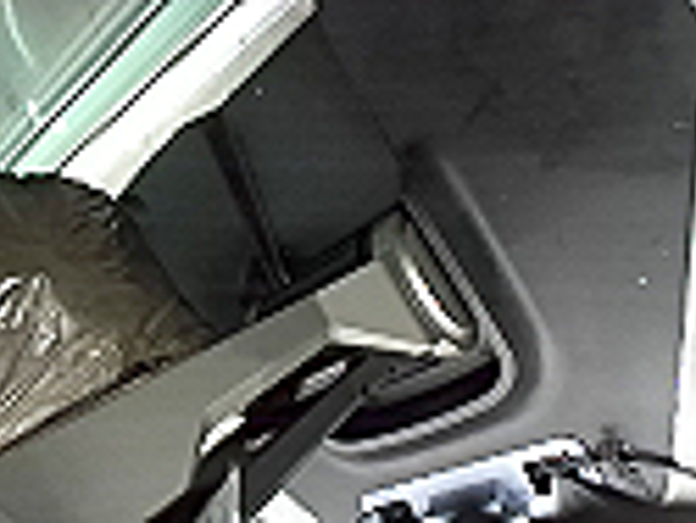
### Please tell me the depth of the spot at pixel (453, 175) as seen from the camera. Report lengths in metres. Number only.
0.419

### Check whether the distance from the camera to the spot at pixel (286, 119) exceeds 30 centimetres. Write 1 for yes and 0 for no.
1

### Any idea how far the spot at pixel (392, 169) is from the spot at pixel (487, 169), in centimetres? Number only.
8.0

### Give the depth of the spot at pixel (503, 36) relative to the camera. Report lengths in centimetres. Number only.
39.6

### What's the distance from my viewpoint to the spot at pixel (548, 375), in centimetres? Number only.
40.4

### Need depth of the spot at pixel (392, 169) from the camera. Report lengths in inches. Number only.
17.4

